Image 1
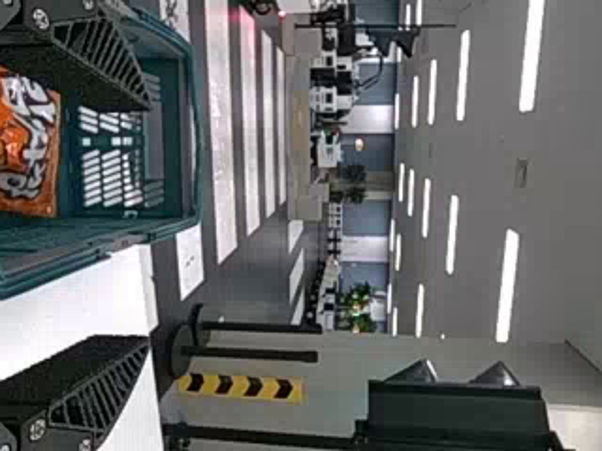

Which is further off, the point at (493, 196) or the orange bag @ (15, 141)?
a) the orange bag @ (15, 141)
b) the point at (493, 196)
b)
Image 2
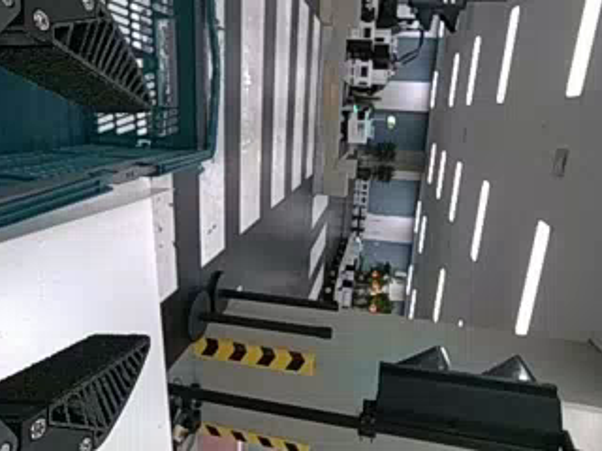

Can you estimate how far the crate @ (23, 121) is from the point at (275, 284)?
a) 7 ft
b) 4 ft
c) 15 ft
c)
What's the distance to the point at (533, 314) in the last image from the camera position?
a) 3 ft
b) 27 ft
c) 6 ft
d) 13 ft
d)
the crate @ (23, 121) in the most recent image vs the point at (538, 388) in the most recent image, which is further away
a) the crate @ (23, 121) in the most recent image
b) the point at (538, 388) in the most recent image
b)
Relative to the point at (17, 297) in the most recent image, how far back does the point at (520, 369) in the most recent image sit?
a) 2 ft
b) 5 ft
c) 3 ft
b)
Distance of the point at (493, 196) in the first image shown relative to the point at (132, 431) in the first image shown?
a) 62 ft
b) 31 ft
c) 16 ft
c)
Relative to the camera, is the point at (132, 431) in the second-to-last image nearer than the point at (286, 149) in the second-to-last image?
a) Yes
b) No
a)
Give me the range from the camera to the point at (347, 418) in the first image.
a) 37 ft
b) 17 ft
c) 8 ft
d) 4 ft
c)
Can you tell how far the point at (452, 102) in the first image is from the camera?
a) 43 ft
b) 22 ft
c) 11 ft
b)
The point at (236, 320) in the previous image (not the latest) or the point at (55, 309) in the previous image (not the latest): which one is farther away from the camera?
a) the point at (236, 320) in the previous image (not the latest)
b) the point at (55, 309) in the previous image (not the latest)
a)
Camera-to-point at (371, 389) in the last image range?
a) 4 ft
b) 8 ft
b)
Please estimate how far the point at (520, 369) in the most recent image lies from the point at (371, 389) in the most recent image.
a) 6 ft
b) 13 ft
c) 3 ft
c)
